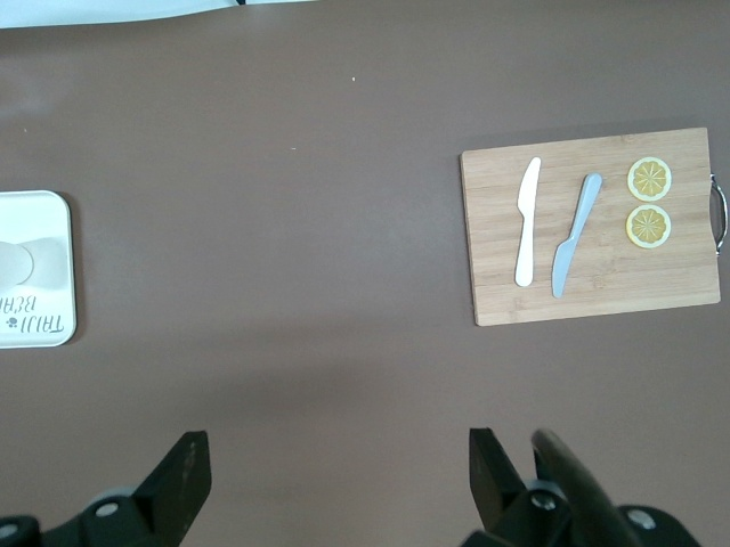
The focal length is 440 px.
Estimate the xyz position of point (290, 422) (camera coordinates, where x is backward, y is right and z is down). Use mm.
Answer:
(-624, -110, 208)

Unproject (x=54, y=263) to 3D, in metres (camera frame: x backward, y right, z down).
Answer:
(-0.622, -0.446, -0.016)

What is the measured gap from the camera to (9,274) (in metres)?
0.624

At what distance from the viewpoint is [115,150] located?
24.41 inches

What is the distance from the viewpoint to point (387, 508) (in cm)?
62.4

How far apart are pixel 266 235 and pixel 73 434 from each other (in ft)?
1.323

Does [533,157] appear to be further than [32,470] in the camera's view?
No

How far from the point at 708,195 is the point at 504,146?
0.279 metres

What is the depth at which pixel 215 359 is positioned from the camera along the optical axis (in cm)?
62.5

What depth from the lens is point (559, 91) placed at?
60.4 centimetres

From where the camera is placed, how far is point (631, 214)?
591 millimetres

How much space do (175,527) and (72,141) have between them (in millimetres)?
669

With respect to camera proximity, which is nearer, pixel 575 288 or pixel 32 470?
pixel 575 288

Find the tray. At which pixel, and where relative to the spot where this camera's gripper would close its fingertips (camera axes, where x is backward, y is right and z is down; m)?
(46,313), offset (-0.460, -0.448, -0.005)

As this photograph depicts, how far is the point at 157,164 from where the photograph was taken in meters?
0.619

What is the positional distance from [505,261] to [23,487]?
2.493 ft

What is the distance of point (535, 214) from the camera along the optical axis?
0.593 meters
